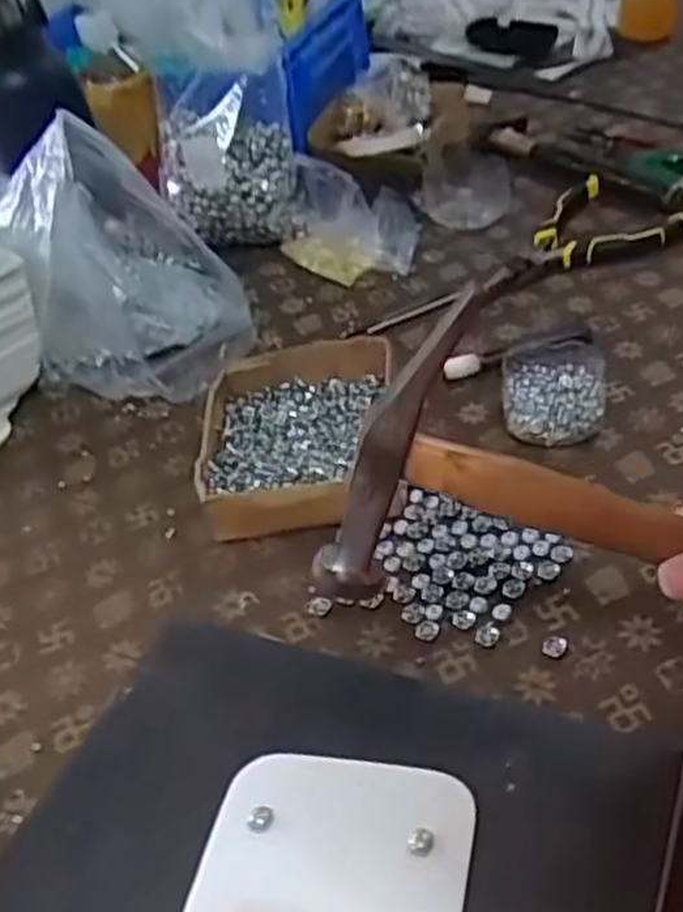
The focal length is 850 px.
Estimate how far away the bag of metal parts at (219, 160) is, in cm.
73.7
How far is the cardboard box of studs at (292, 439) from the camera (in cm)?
56.8
